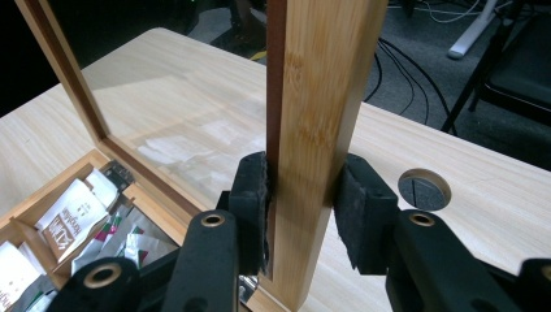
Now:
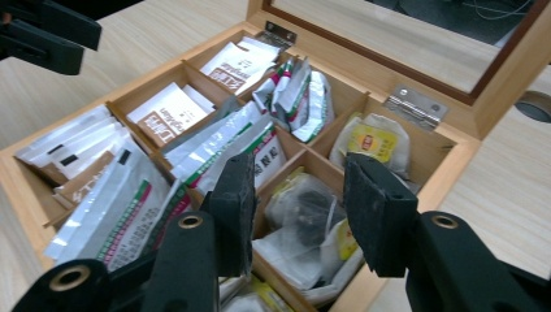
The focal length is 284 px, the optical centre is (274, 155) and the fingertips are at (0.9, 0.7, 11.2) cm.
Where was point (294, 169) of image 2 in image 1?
out of view
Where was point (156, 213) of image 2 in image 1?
out of view
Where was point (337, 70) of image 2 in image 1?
[164, 217]
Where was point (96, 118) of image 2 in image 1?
out of view
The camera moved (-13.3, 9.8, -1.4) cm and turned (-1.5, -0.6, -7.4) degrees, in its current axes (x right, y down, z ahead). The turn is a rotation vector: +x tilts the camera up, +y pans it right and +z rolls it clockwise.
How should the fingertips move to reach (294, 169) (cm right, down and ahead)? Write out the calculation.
Match in image 1: out of view, so can't triangulate
Depth by eye ~ 18.1 cm
Right of the camera = (x - centre x) * depth / focal length = (294 - 274) * 18.1 / 284 = 1.3 cm
Down from the camera = (y - centre y) * depth / focal length = (169 - 155) * 18.1 / 284 = 0.9 cm
Offset = (right, down, depth) - fingertips = (1.3, 0.9, 18.1) - (0.9, 0.7, 11.2) = (0.4, 0.2, 6.9) cm
Between the fingers? no
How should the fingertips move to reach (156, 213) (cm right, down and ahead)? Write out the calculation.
Match in image 1: out of view, so can't triangulate
Depth by eye ~ 16.9 cm
Right of the camera = (x - centre x) * depth / focal length = (156 - 274) * 16.9 / 284 = -7.0 cm
Down from the camera = (y - centre y) * depth / focal length = (213 - 155) * 16.9 / 284 = 3.5 cm
Offset = (right, down, depth) - fingertips = (-7.0, 3.5, 16.9) - (0.9, 0.7, 11.2) = (-7.9, 2.8, 5.7) cm
Between the fingers? no
